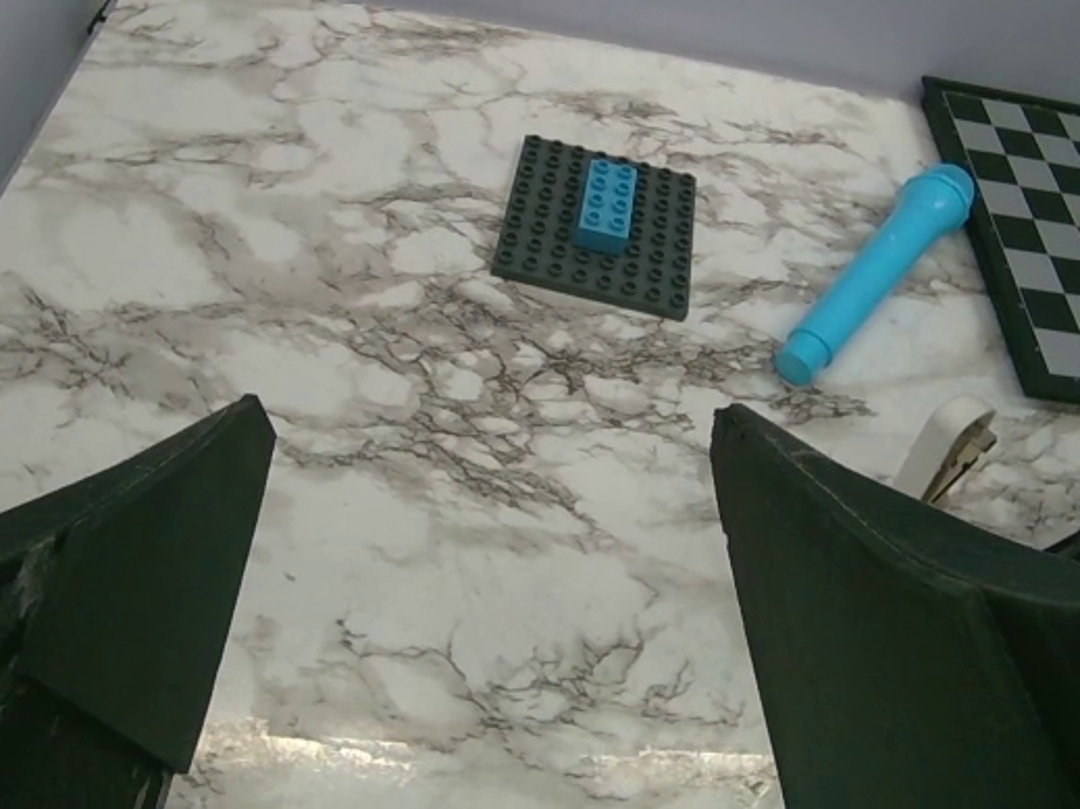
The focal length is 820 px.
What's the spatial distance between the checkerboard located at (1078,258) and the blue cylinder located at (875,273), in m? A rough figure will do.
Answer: ~0.19 m
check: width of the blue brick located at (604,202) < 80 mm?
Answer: Yes.
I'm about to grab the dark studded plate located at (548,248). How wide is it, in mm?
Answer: About 126 mm, judging by the image.
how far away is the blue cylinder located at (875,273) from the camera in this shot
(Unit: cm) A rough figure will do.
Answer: 53 cm.
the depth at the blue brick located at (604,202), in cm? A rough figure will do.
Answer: 53 cm from the camera.
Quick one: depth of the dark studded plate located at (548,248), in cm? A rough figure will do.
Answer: Looks like 53 cm.
